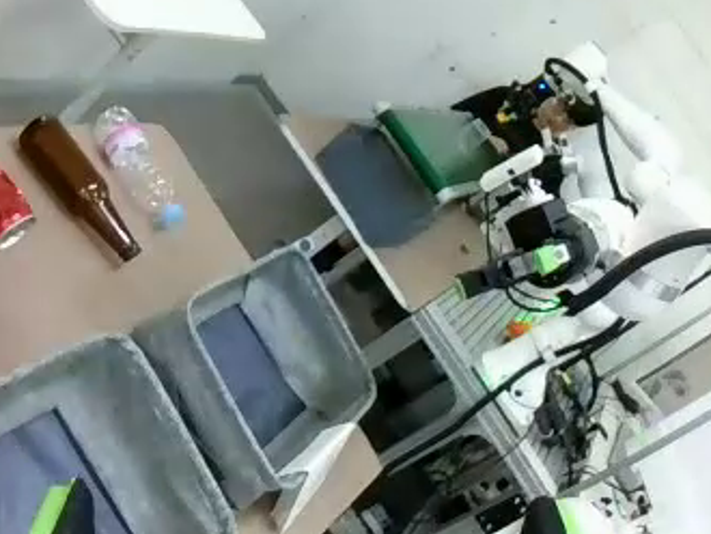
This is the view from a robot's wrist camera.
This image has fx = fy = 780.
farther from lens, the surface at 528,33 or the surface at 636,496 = The surface at 528,33.
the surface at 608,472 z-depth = 6.0 ft.
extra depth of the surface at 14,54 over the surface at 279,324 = 4.2 ft.
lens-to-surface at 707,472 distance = 5.6 ft.
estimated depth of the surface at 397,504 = 7.4 ft.
